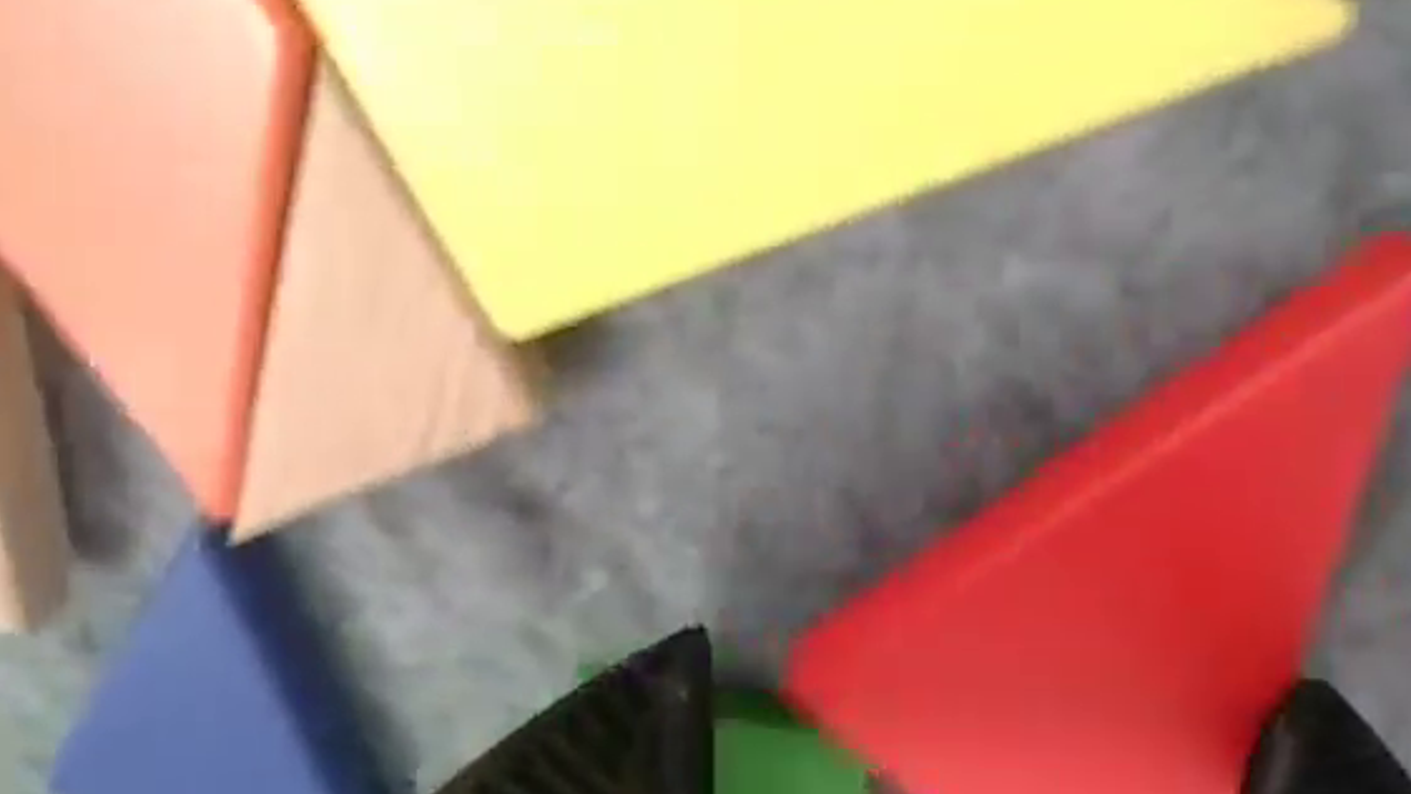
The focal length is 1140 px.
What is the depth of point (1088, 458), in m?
0.103
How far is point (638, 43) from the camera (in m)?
0.084
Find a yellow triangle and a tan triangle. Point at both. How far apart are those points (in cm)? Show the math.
Yellow triangle: at (623, 86), depth ≈ 8.6 cm
Tan triangle: at (385, 375), depth ≈ 10.1 cm
Difference in the image plane ≈ 3.1 cm
Depth difference = 10.1 - 8.6 = 1.5 cm
Distance = sqrt(difference in the image plane^2 + depth difference^2) = sqrt(3.1^2 + 1.5^2) = 3.4 cm
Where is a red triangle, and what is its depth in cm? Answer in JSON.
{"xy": [1065, 677], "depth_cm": 11.2}
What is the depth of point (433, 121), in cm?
8.8
